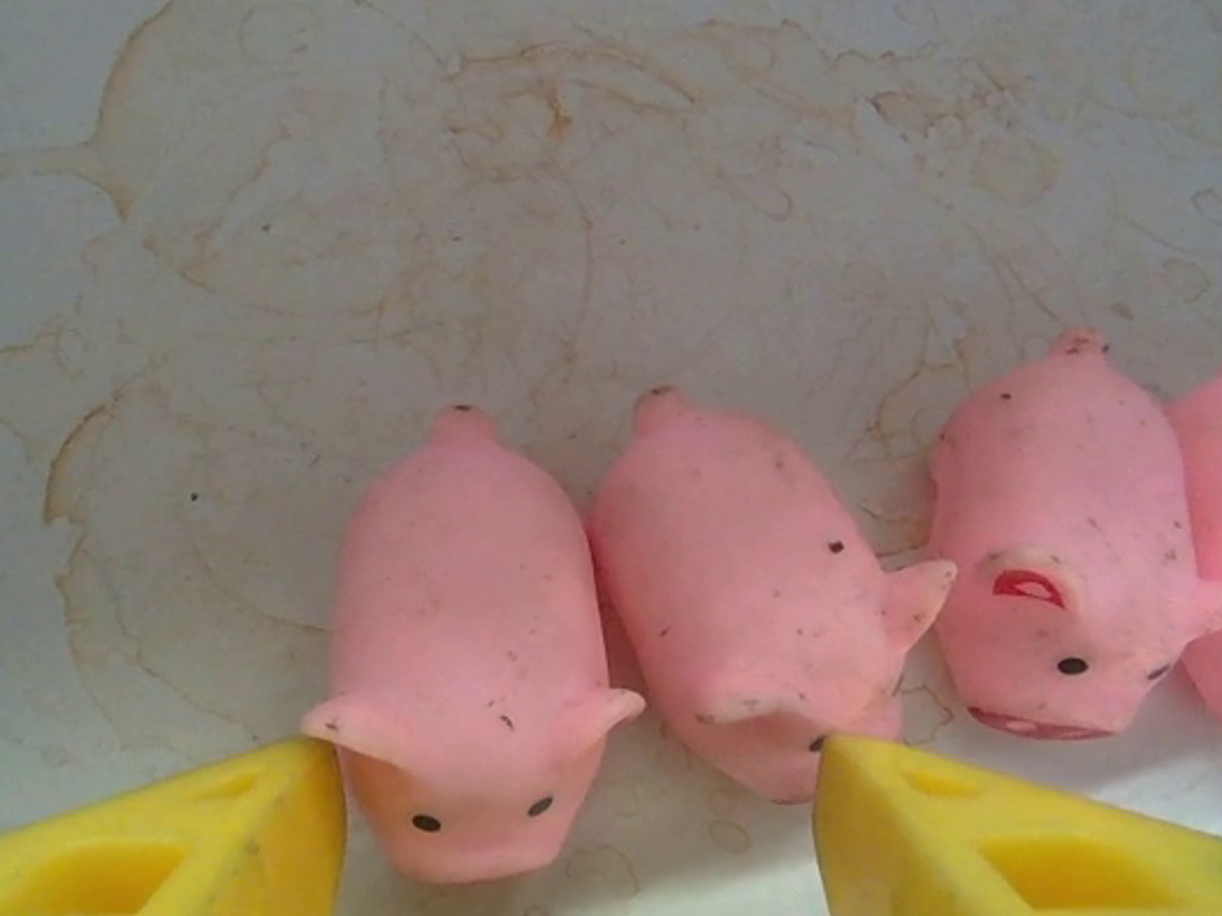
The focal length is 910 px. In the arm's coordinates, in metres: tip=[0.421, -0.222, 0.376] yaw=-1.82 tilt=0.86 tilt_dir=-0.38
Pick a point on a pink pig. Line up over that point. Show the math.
Pink pig: at (474, 706)
Where the gripper would land: (578, 786)
Error right in the image ≈ -0.011 m
Error up in the image ≈ 0.007 m
Image right, in the arm's axes = (cos(yaw), sin(yaw)) = (cos(-1.82), sin(-1.82)) = (-0.247, -0.969)
Image up, in the arm's axes = (-sin(yaw), cos(yaw)) = (0.969, -0.247)
Move = error right · image right + error up · image up = -0.011 · (-0.247, -0.969) + 0.007 · (0.969, -0.247) = (0.009, 0.009) m
Goal = tip + move = (0.421, -0.222) + (0.009, 0.009) = (0.430, -0.213) m
Distance to move = √(0.009² + 0.009²) = 0.013 m
Lined up before the move (within 0.02 m)? 0.013 < 0.02, so yes
